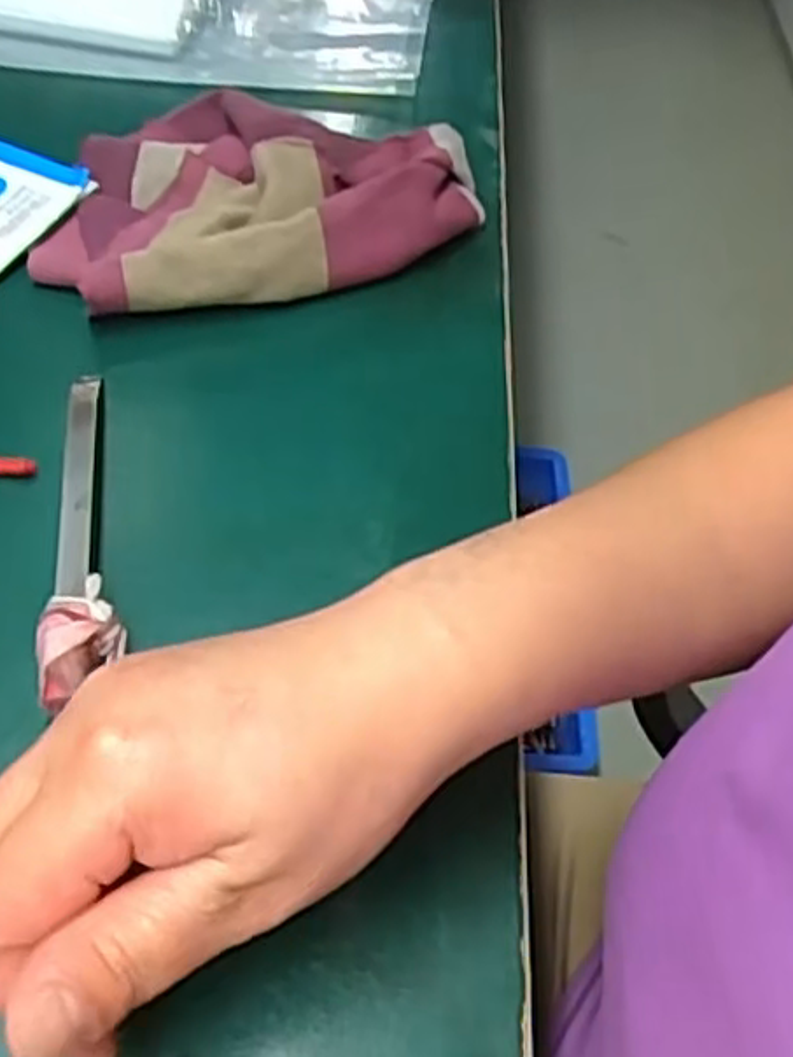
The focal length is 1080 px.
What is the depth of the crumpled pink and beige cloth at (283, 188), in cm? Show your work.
Edge pixels: (31, 251), (484, 216)
True span ≈ 18.5 cm
Span in the image = sqrt((484 - 31)^2 + (251 - 216)^2) = 454 px
Depth = focal length * true span / span in the image = 1080 * 18.5 / 454 = 44.0 cm
